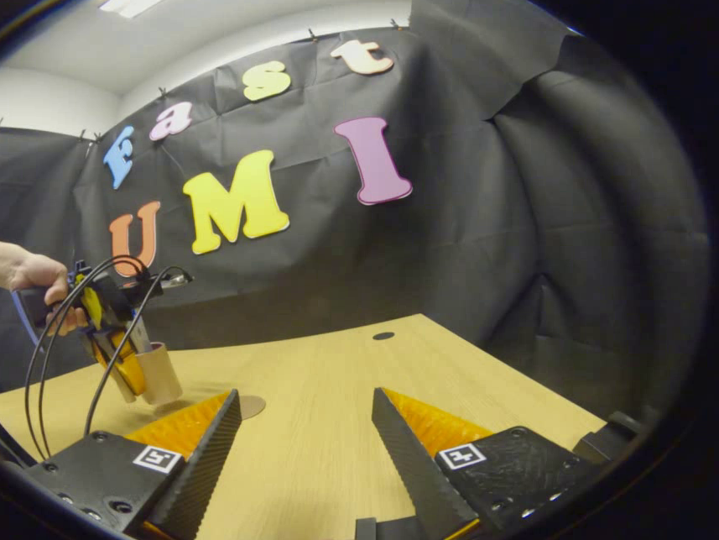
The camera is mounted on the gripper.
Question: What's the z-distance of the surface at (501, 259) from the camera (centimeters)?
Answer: about 70.1 cm

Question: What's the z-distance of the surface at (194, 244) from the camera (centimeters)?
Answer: about 80.2 cm

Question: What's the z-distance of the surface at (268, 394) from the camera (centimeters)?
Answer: about 39.8 cm

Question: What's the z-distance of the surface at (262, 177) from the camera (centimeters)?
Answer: about 79.6 cm

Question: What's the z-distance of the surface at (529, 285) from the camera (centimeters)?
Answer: about 68.8 cm

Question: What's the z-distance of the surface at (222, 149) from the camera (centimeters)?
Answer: about 82.2 cm

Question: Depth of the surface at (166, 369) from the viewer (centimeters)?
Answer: about 31.1 cm

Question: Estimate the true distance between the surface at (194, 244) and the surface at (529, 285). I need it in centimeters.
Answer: about 110.0 cm

